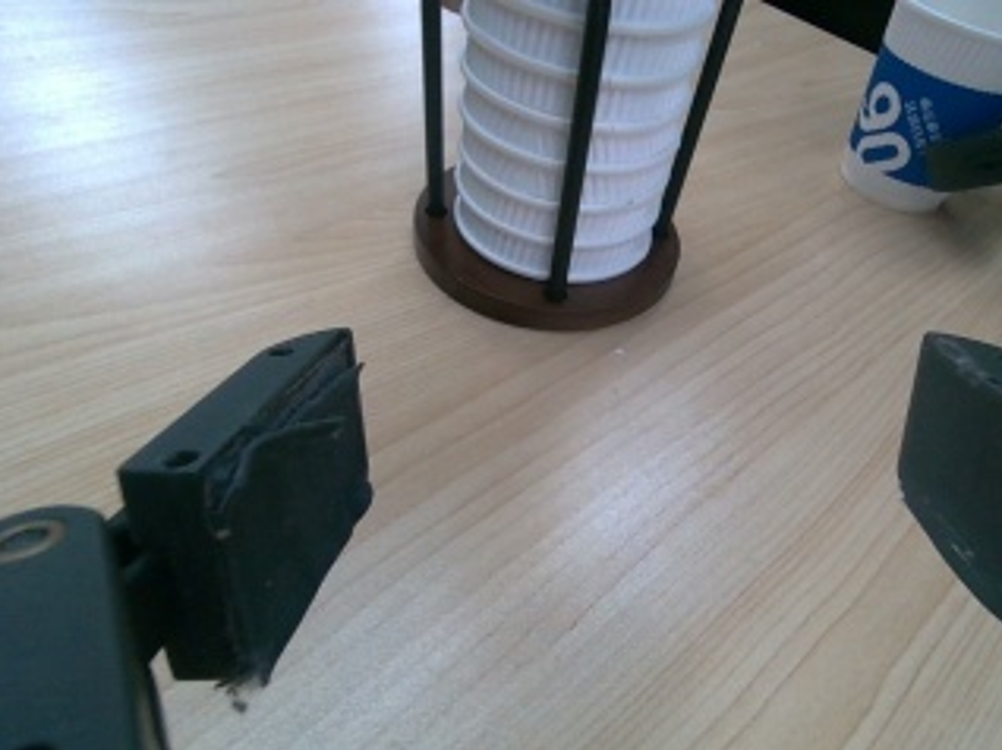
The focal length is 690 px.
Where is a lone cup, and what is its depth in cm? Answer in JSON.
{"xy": [946, 96], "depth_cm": 30.8}
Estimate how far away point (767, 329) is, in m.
0.271
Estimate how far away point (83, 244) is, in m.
0.239
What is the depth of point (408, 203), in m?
0.289
